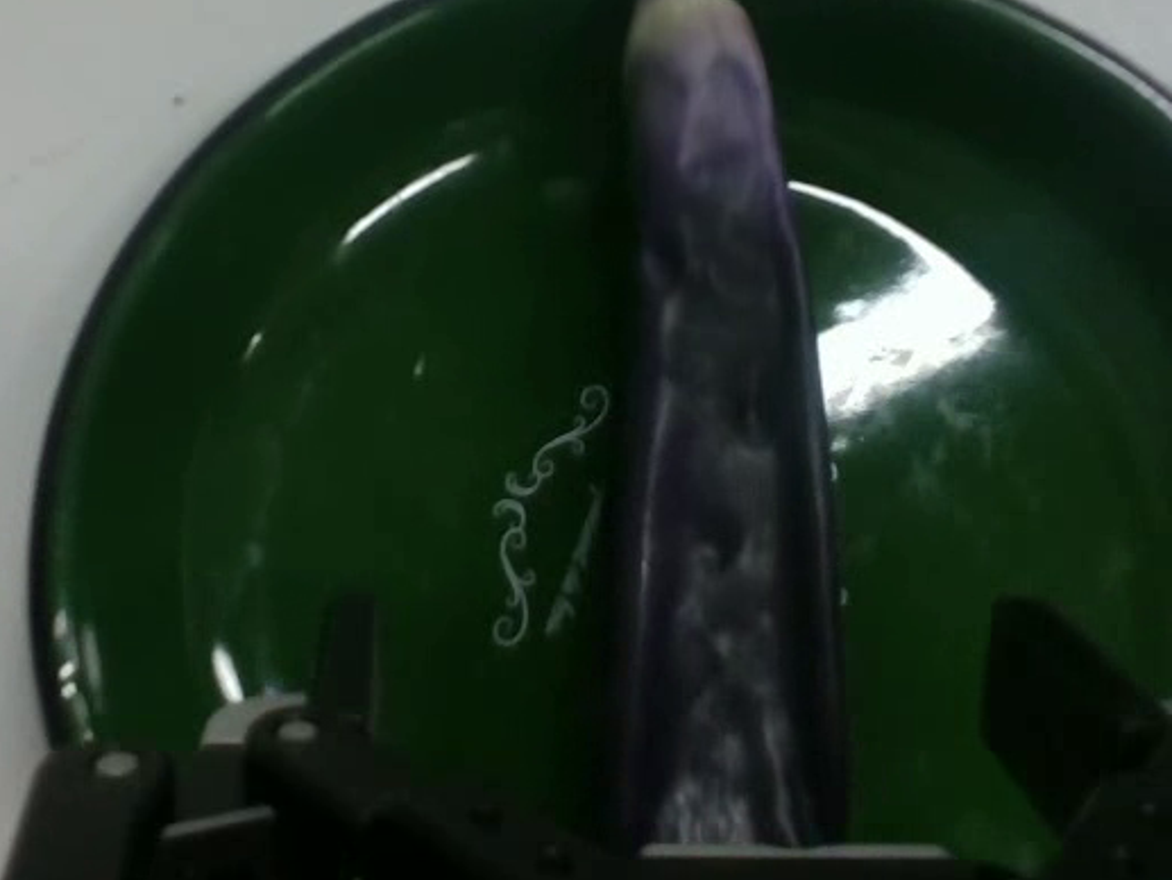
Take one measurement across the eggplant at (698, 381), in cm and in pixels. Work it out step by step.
Real span: about 3.2 cm
Opposite edges: (631, 381), (819, 381)
Span in the image = 819 - 631 = 188 px
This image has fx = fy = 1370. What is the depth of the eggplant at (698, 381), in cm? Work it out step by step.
Depth = focal length * real span / span in the image = 1370 * 3.2 / 188 = 23.3 cm
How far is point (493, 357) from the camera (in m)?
0.278
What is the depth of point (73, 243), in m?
0.301
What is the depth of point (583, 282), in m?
0.282
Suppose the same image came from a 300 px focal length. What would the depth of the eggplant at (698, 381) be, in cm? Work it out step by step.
Depth = focal length * real span / span in the image = 300 * 3.2 / 188 = 5.1 cm
